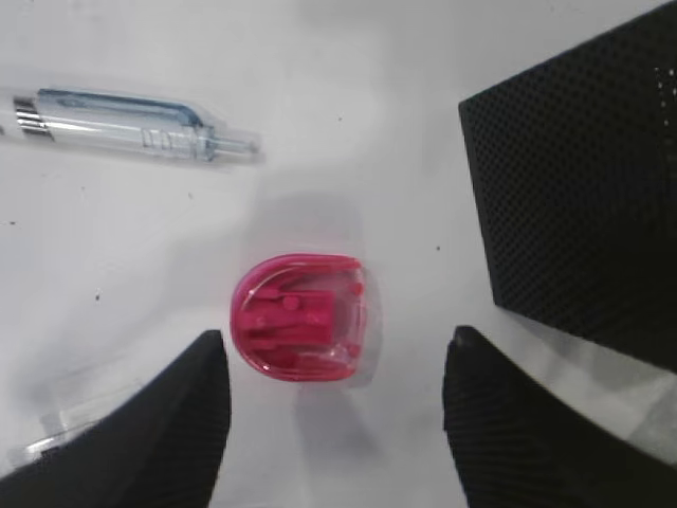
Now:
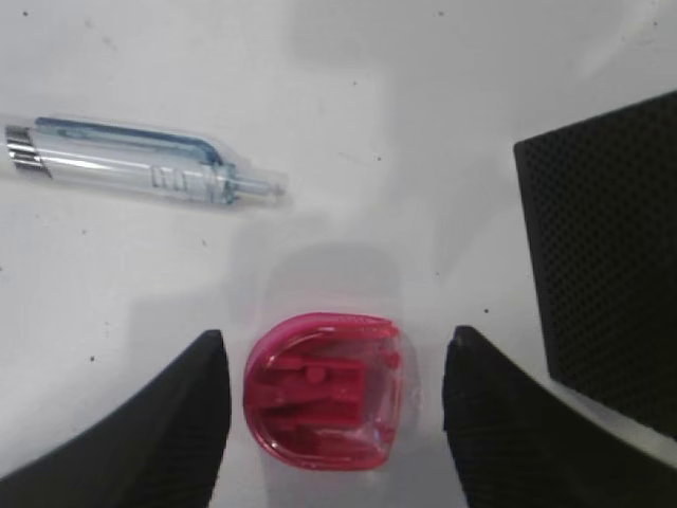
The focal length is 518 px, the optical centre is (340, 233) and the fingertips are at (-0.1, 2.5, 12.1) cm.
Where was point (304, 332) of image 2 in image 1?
[280, 267]
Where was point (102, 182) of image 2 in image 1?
[98, 144]
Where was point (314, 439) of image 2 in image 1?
[292, 356]
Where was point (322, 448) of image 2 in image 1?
[298, 363]
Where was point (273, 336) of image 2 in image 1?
[254, 272]
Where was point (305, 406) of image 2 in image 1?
[283, 329]
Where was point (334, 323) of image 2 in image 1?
[306, 260]
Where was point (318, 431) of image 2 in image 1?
[295, 350]
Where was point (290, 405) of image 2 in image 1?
[270, 328]
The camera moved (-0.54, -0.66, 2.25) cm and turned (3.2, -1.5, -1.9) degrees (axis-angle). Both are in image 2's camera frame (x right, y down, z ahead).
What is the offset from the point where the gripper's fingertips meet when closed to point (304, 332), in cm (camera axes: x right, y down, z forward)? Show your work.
Same point in image 1: (280, 267)
Lens distortion: small
With the camera's turn undone = (280, 267) rotated by (-3.2, 1.5, 1.9) degrees = (292, 294)
Parallax in y = 294 - 332 = -38 px
Pixels from centre = 294 - 233 = 61 px
Depth = (focal length · move down - pixels from centre · move ahead) / parallax = (518 · (-0.66) - 61 · 2.25) / (-38) = (-341.88 - 137.25) / (-38) = -479.13 / (-38) = 12.6 cm
Right of the camera = (x - centre x) · depth / focal length = (304 - 340) · 12.6 / 518 = -0.9 cm
Down from the camera = (y - centre y) · depth / focal length = (332 - 233) · 12.6 / 518 = 2.4 cm
Offset = (right, down, depth) - fingertips = (-0.9, 2.4, 12.6) - (-0.1, 2.5, 12.1) = (-0.8, -0.1, 0.5) cm
Would the fingertips close on that exact spot? maybe
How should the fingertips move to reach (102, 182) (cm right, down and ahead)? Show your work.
Same point in image 1: (98, 144)
Lens distortion: small
With the camera's turn undone = (98, 144) rotated by (-3.2, 1.5, 1.9) degrees = (119, 167)
Parallax in x = 119 - 102 = 17 px
Pixels from centre = 119 - 340 = -221 px
Depth = (focal length · move right - pixels from centre · move ahead) / parallax = (518 · (-0.54) - (-221) · 2.25) / 17 = (-279.72 - (-497.25)) / 17 = 217.53 / 17 = 12.8 cm
Right of the camera = (x - centre x) · depth / focal length = (102 - 340) · 12.8 / 518 = -5.9 cm
Down from the camera = (y - centre y) · depth / focal length = (182 - 233) · 12.8 / 518 = -1.3 cm
Offset = (right, down, depth) - fingertips = (-5.9, -1.3, 12.8) - (-0.1, 2.5, 12.1) = (-5.8, -3.8, 0.7) cm
Would the fingertips close on that exact spot? no
